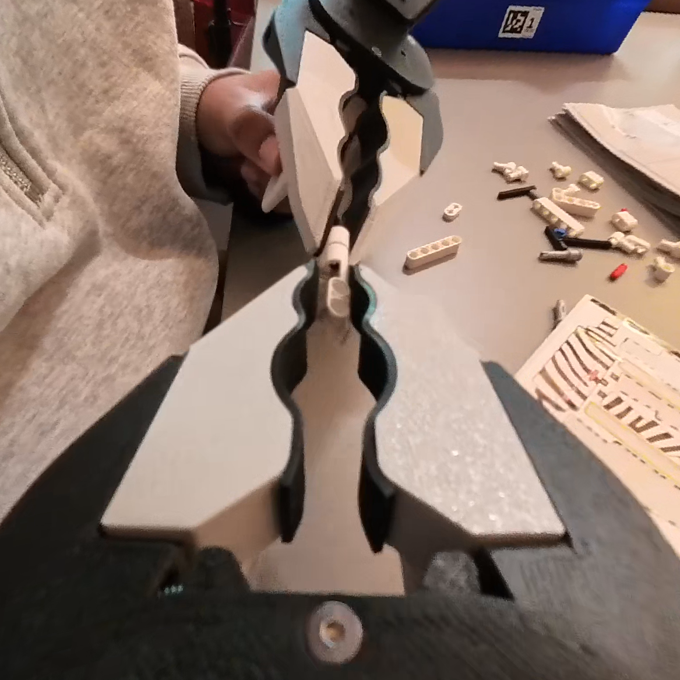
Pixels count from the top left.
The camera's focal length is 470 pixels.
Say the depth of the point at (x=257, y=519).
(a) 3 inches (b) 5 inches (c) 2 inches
a
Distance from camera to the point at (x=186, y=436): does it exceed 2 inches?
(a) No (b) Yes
b
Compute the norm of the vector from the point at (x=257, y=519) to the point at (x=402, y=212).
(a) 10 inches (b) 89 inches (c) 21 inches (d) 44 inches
a
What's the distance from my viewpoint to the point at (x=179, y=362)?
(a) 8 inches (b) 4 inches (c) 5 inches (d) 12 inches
b
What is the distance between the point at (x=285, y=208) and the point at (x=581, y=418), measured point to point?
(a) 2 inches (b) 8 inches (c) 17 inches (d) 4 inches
b
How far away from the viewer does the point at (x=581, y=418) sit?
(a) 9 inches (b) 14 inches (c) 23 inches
a
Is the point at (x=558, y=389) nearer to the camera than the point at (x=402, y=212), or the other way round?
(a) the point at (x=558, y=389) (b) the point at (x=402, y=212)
a
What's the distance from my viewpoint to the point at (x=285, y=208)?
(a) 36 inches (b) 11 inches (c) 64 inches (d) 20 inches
b
